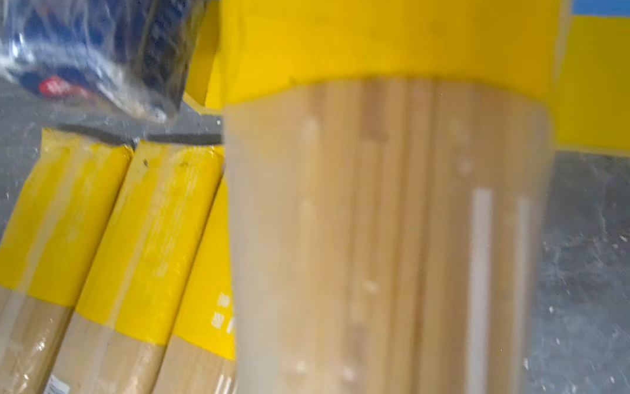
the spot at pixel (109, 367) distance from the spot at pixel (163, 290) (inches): 2.5
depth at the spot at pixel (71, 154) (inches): 14.3
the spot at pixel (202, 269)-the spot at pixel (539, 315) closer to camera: spot at pixel (539, 315)
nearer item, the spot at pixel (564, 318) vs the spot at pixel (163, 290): spot at pixel (564, 318)
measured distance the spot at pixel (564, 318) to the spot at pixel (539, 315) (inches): 0.6
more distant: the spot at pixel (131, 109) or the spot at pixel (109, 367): spot at pixel (109, 367)
